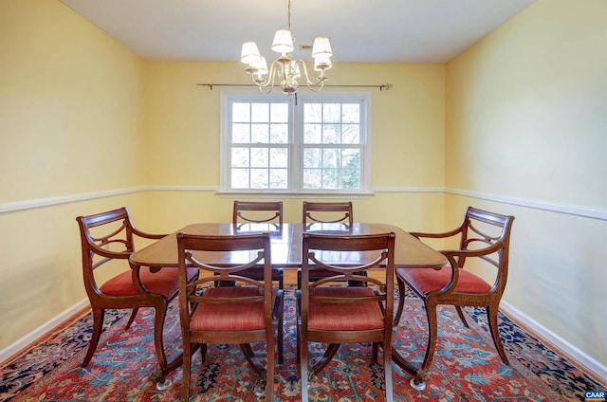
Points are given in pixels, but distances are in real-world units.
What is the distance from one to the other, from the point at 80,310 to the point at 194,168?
1.79 metres

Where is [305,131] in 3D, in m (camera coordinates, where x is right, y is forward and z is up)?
(0.03, 3.59, 0.86)

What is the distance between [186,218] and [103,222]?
5.56ft

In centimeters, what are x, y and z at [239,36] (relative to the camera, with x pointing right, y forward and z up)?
(-62, 281, 158)

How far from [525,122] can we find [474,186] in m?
0.84

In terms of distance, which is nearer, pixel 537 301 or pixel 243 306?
pixel 243 306

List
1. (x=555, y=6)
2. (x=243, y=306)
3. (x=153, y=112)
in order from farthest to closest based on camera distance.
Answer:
1. (x=153, y=112)
2. (x=555, y=6)
3. (x=243, y=306)

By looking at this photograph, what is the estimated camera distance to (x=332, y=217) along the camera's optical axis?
11.8 ft

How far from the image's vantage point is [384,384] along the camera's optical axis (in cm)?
162

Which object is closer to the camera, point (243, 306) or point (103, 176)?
point (243, 306)

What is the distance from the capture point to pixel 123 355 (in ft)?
6.17

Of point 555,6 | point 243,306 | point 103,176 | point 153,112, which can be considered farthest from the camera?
point 153,112

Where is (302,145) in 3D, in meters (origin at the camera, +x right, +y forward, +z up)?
(-0.02, 3.57, 0.68)

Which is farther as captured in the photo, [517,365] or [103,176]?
[103,176]

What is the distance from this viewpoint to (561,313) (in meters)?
2.00

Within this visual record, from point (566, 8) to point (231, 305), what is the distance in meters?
2.87

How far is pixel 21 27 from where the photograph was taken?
1.94 metres

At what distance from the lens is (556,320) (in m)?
2.04

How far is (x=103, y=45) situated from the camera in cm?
276

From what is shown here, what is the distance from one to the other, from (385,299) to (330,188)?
2306 mm

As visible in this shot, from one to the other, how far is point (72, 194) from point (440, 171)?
380 cm

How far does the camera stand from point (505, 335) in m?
2.14

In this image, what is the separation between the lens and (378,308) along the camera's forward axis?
157 cm
